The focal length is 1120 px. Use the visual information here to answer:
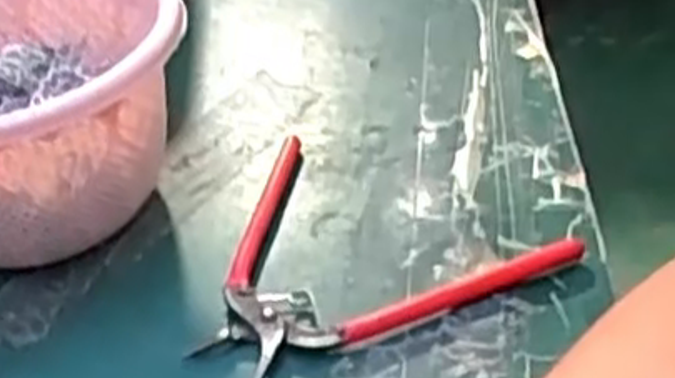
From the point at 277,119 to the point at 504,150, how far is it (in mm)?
105

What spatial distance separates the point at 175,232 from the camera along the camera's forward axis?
464 millimetres

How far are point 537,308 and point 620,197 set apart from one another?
4.230 feet

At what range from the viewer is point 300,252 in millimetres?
453

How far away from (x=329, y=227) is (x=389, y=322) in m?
0.071

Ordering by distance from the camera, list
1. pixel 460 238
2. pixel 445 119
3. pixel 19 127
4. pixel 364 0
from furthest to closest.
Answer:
pixel 364 0, pixel 445 119, pixel 460 238, pixel 19 127

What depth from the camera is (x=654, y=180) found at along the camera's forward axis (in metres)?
1.706

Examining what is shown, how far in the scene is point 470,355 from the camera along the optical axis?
0.392m

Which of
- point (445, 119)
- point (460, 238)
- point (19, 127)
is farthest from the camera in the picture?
point (445, 119)

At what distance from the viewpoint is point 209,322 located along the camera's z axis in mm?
417

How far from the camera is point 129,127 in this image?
0.425 meters

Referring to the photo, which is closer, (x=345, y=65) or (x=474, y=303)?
(x=474, y=303)

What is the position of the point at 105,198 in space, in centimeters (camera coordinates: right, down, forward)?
(-9.1, 0.4, 43.8)

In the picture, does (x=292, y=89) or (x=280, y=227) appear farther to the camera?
(x=292, y=89)

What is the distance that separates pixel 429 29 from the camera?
57.6 centimetres

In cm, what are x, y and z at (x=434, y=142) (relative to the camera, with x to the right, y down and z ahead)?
(4.3, -2.1, 50.1)

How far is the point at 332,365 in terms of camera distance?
39.4 cm

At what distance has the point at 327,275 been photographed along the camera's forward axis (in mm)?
434

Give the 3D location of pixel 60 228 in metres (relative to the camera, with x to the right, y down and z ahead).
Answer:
(-0.108, 0.016, 0.435)

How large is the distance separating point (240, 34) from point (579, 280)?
0.776 ft

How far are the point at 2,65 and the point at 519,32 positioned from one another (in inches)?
10.29

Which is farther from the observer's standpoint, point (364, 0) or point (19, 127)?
point (364, 0)

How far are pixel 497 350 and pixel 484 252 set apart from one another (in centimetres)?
5.3
